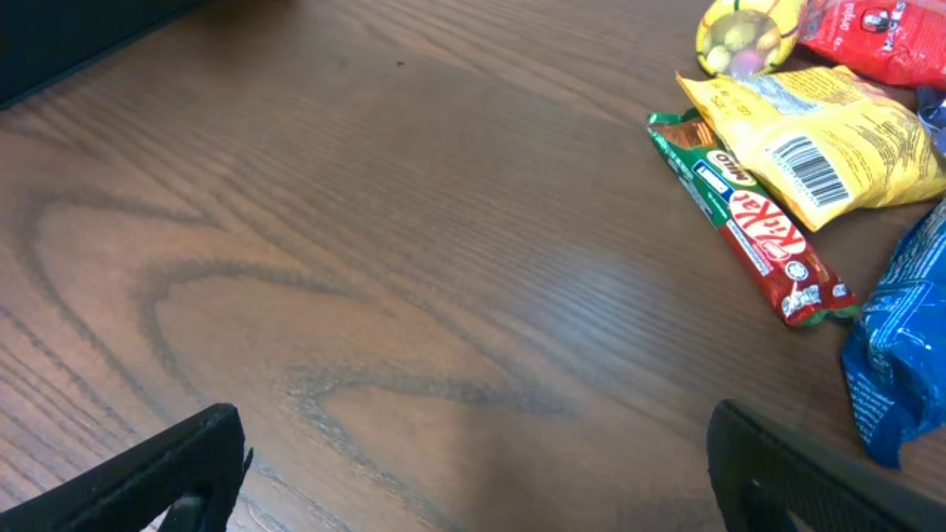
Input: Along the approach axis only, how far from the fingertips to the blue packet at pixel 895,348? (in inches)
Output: 2.9 in ahead.
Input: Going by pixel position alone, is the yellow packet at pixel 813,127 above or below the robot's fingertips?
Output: In the 2D image, the yellow packet at pixel 813,127 is above the robot's fingertips.
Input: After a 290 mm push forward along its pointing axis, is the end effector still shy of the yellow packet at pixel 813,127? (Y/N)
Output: N
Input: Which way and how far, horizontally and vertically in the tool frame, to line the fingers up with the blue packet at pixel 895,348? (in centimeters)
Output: The sideways and vertical offset from the gripper's axis to the blue packet at pixel 895,348 is 15.3 cm right and 2.7 cm down.
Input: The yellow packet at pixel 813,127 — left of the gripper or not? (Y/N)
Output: N
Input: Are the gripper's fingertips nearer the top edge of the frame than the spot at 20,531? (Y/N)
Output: Y.
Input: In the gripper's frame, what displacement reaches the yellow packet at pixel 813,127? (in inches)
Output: Move 6.5 in right, 1.4 in up and 6.5 in forward.
